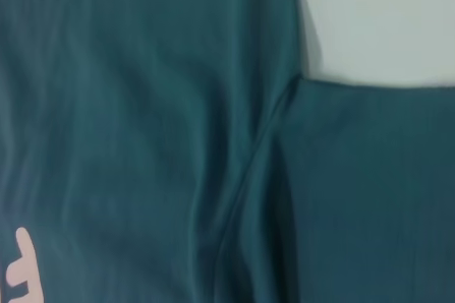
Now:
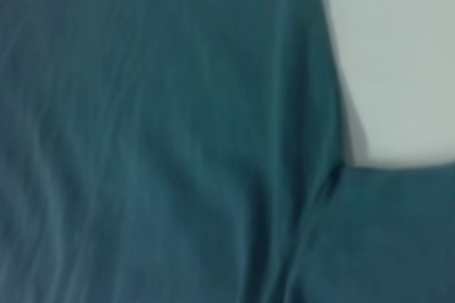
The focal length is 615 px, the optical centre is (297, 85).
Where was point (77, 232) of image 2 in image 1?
[28, 124]
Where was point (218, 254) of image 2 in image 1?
[174, 154]
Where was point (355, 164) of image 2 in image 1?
[311, 76]
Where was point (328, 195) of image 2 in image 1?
[285, 104]
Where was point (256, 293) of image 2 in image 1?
[212, 191]
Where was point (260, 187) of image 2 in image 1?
[217, 92]
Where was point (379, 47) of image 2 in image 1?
out of view
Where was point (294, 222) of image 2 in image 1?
[251, 127]
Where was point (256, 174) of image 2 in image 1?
[213, 79]
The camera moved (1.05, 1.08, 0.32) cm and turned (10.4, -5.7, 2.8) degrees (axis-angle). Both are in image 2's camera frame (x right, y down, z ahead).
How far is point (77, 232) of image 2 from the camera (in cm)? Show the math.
Same point in image 1: (28, 124)
Lens distortion: small
Without the rotation = (28, 124) rotated by (-10.4, 5.7, -2.8) degrees = (96, 247)
Parallax in x = 96 - 77 = 19 px
Pixels from centre = 96 - 297 = -201 px
Depth = (focal length · move right - pixels from centre · move ahead) / parallax = (615 · 1.05 - (-201) · 0.32) / 19 = (645.75 - (-64.32)) / 19 = 710.07 / 19 = 37.4 cm
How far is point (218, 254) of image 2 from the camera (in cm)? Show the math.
Same point in image 1: (174, 154)
Lens distortion: small
Without the rotation = (174, 154) rotated by (-10.4, 5.7, -2.8) degrees = (240, 273)
Parallax in x = 240 - 218 = 22 px
Pixels from centre = 240 - 297 = -57 px
Depth = (focal length · move right - pixels from centre · move ahead) / parallax = (615 · 1.05 - (-57) · 0.32) / 22 = (645.75 - (-18.24)) / 22 = 663.99 / 22 = 30.2 cm
